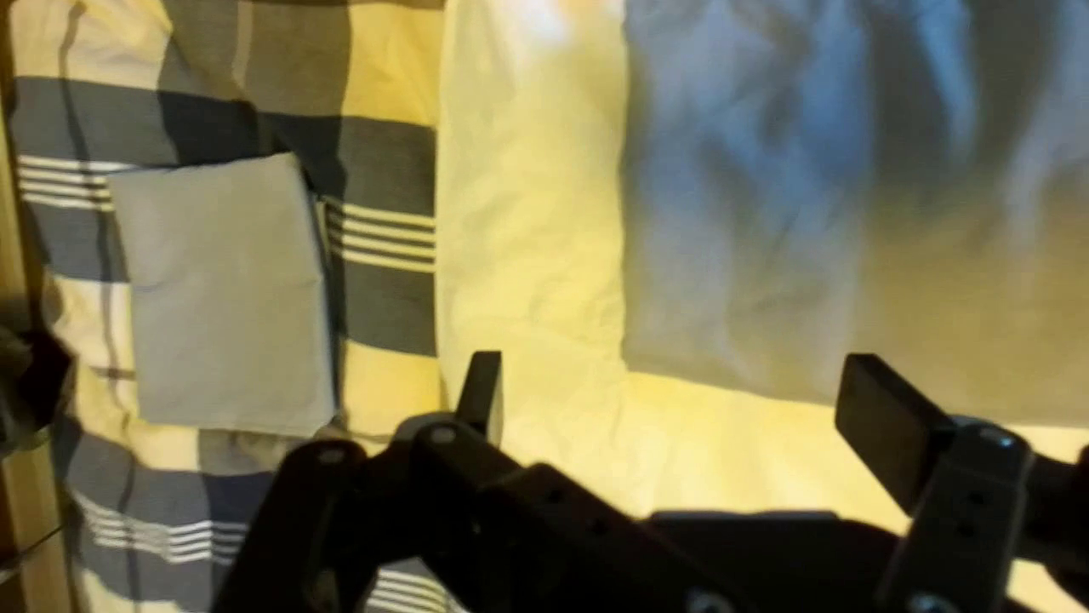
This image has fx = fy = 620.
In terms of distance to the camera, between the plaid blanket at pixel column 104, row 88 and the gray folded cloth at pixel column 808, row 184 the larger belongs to the plaid blanket.
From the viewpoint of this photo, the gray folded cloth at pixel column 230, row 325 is forty-eight centimetres away.
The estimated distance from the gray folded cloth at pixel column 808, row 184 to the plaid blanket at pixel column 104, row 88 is forty-eight centimetres.
